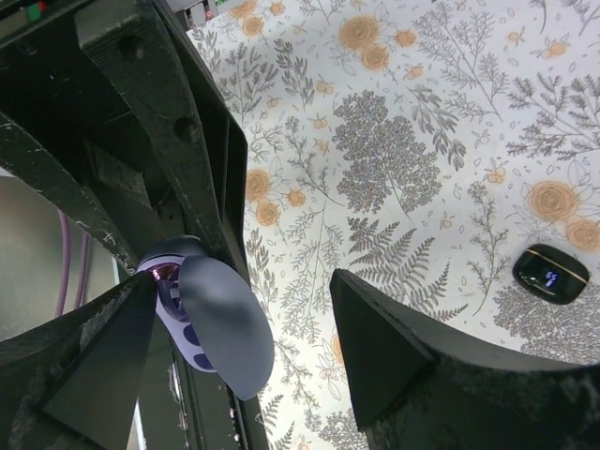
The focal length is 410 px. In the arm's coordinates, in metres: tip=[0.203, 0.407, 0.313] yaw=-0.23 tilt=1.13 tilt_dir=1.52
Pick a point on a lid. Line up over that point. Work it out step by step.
Lid: at (223, 324)
Spot straight below the gripper: (243, 279)
Gap right in the image ~ -0.003 m
Gap up in the image ~ -0.016 m
Image right, in the arm's axes = (cos(yaw), sin(yaw)) = (cos(-0.23), sin(-0.23)) = (0.974, -0.228)
Image up, in the arm's axes = (-sin(yaw), cos(yaw)) = (0.228, 0.974)
Move = gap right * image right + gap up * image up = -0.003 * (0.974, -0.228) + (-0.016) * (0.228, 0.974) = (-0.007, -0.015) m
New position = tip + move = (0.203, 0.407) + (-0.007, -0.015) = (0.196, 0.392) m
Distance to move = sqrt((-0.007)**2 + (-0.015)**2) = 0.017 m
Lined up before the move (within 0.02 m)? 0.017 < 0.02, so yes
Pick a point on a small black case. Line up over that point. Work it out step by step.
Small black case: at (552, 274)
Spot straight below the gripper: (243, 279)
Gap right in the image ~ 0.177 m
Gap up in the image ~ 0.023 m
Image right, in the arm's axes = (cos(yaw), sin(yaw)) = (cos(-0.23), sin(-0.23)) = (0.974, -0.228)
Image up, in the arm's axes = (-sin(yaw), cos(yaw)) = (0.228, 0.974)
Move = gap right * image right + gap up * image up = 0.177 * (0.974, -0.228) + 0.023 * (0.228, 0.974) = (0.178, -0.018) m
New position = tip + move = (0.203, 0.407) + (0.178, -0.018) = (0.381, 0.389) m
Distance to move = sqrt(0.178**2 + (-0.018)**2) = 0.179 m
Lined up before the move (within 0.02 m)? 0.179 >= 0.02, so no
